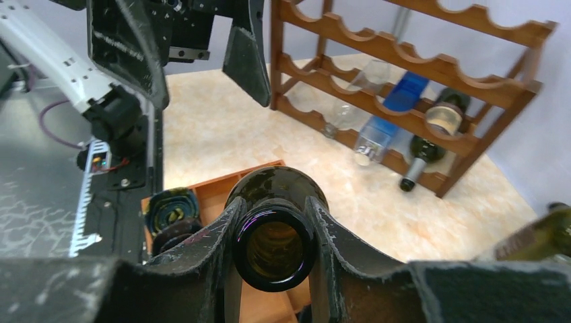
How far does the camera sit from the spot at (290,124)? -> approximately 689 millimeters
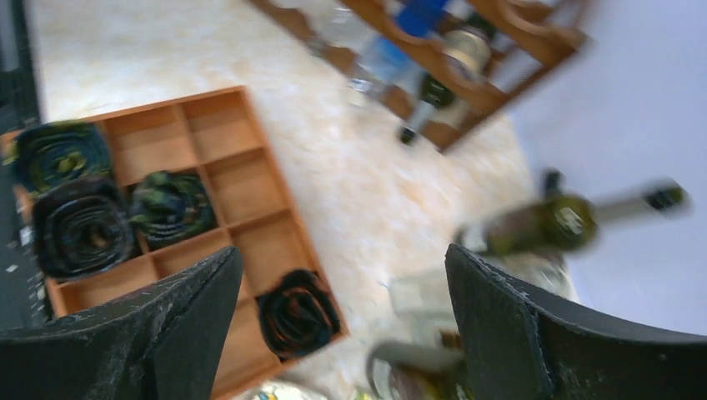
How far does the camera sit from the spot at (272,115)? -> approximately 525 millimeters
